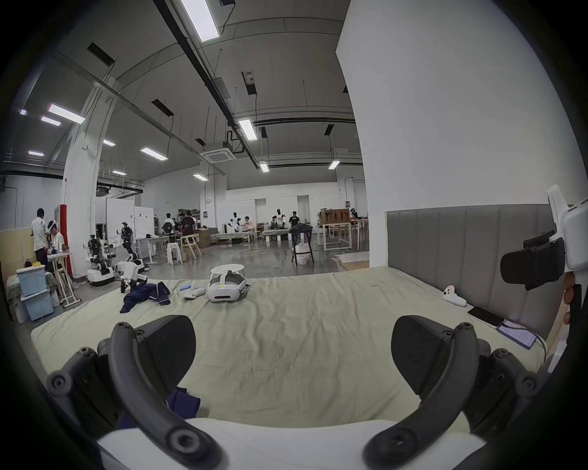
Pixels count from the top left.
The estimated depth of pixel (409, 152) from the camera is 820 millimeters.
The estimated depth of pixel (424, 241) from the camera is 724 millimeters.
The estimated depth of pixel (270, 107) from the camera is 5160 millimeters.
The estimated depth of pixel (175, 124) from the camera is 4874 millimeters.
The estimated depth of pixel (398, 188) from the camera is 1011 millimeters.
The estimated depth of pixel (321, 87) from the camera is 4369 millimeters.
